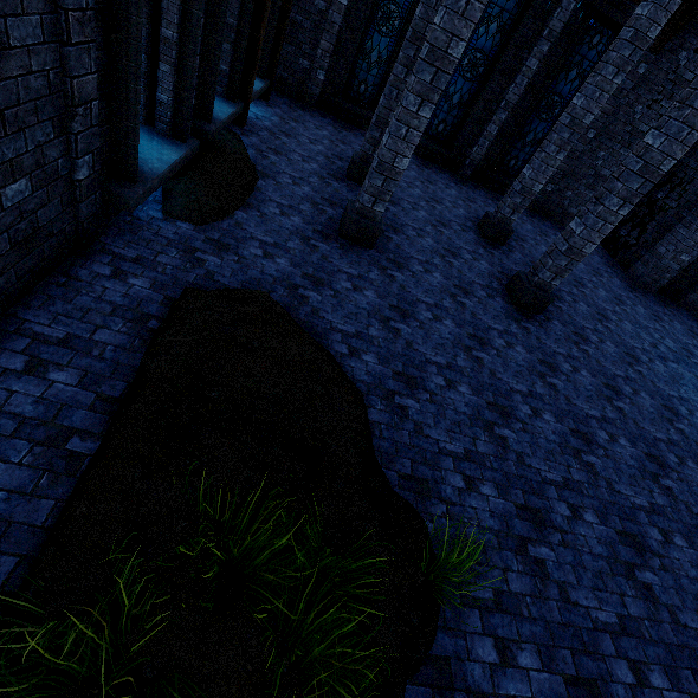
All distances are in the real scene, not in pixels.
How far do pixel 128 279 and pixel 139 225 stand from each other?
1.18 m

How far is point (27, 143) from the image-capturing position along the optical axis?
3.08 meters

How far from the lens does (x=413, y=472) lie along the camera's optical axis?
417cm

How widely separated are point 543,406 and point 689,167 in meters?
12.9

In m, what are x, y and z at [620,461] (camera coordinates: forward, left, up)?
(5.82, -4.08, -1.69)

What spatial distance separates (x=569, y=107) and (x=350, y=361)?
27.2ft

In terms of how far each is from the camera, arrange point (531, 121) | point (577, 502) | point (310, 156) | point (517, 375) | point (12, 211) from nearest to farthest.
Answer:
point (12, 211), point (577, 502), point (517, 375), point (310, 156), point (531, 121)

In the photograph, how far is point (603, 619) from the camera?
390 centimetres

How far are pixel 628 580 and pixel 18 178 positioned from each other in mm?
7261

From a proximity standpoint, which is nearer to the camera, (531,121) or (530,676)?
(530,676)

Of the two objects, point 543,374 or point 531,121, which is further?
point 531,121

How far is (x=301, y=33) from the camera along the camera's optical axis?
11155 millimetres

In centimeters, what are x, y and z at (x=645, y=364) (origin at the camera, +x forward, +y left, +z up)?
(873, -673, -35)

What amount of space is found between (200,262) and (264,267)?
0.90 meters

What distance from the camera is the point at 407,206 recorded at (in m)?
9.69

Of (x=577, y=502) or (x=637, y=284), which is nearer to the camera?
(x=577, y=502)

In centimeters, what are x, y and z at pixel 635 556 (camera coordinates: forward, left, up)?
(464, -342, -247)

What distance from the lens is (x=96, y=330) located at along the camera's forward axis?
378cm

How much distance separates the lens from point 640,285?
13.0 meters

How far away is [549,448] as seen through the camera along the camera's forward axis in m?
5.36

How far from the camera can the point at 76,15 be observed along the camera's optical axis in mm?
3019

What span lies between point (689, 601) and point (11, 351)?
7.58 m

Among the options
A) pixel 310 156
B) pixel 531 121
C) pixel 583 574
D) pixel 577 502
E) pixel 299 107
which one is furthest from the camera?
pixel 531 121
